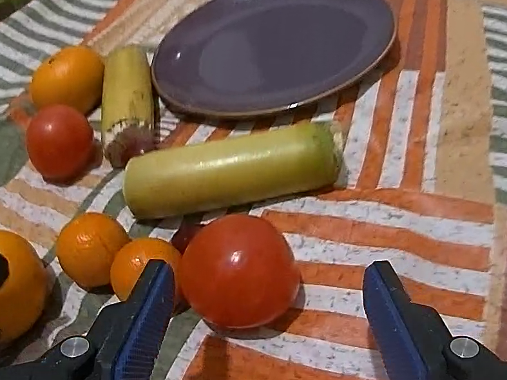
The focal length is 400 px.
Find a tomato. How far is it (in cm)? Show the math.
Pixel: (239, 274)
Edge pixels: (218, 219), (256, 326)
Apparent span = √((256 − 218)² + (326 − 219)²) = 114 px
Actual span ≈ 4.3 cm
Depth = focal length × actual span ÷ apparent span = 400 × 4.3 ÷ 114 = 15.1 cm
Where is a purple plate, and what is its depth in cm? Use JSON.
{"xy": [272, 47], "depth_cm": 30.2}
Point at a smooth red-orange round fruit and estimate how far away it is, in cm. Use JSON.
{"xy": [60, 140], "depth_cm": 22.2}
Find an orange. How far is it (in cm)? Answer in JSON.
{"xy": [89, 241], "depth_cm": 16.4}
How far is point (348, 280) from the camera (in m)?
0.163
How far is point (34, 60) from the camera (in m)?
0.374
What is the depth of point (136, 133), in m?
0.234
